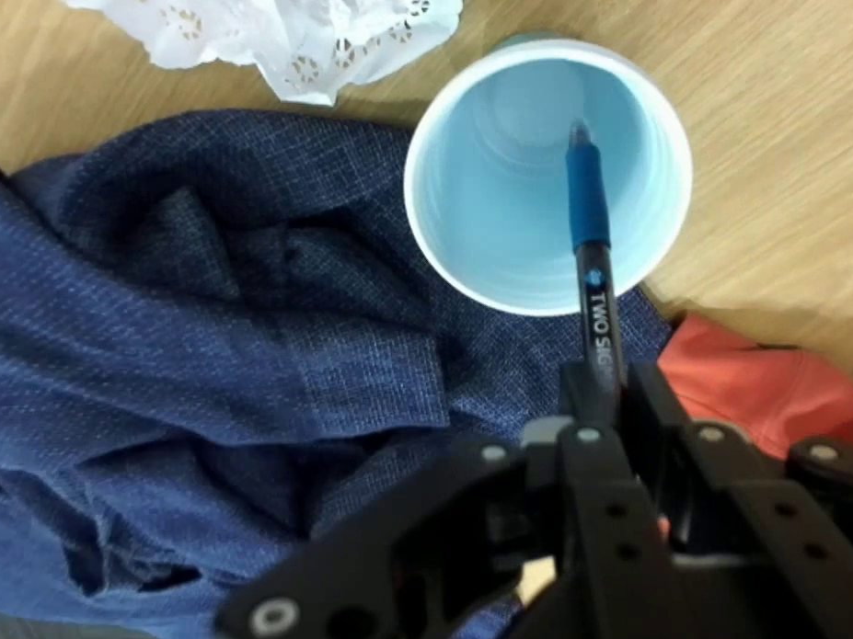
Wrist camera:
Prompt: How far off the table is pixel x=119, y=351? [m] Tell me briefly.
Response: It's 0.079 m up.

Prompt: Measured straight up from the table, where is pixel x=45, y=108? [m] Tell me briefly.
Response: It's 0.000 m up.

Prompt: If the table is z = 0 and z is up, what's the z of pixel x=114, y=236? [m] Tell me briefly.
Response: It's 0.057 m up.

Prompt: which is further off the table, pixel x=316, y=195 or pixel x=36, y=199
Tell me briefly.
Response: It's pixel x=36, y=199.

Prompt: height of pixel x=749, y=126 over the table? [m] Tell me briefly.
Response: Its height is 0.000 m.

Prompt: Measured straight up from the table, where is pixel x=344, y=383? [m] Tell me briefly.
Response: It's 0.042 m up.

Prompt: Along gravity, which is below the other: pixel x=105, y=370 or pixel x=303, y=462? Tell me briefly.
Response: It's pixel x=303, y=462.

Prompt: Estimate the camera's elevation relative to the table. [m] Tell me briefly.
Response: The camera is at 0.339 m.

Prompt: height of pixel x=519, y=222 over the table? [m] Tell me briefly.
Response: Its height is 0.071 m.

